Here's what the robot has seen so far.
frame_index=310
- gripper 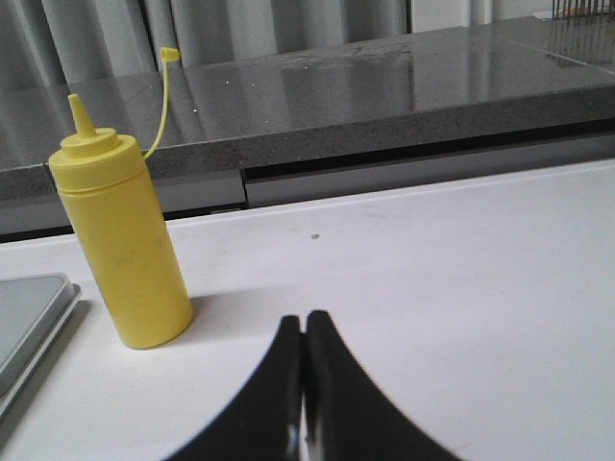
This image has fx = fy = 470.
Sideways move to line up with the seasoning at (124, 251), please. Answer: Close to 0.131 metres to the left.
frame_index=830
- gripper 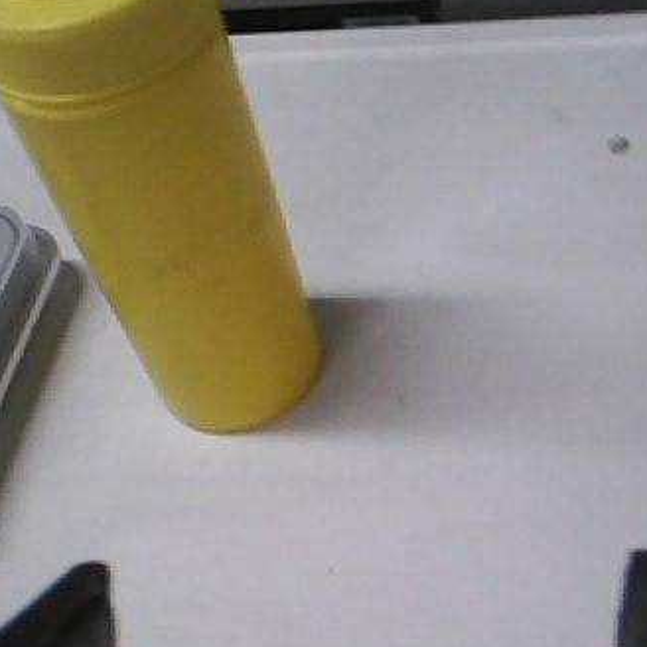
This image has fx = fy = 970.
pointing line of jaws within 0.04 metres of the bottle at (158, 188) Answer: no
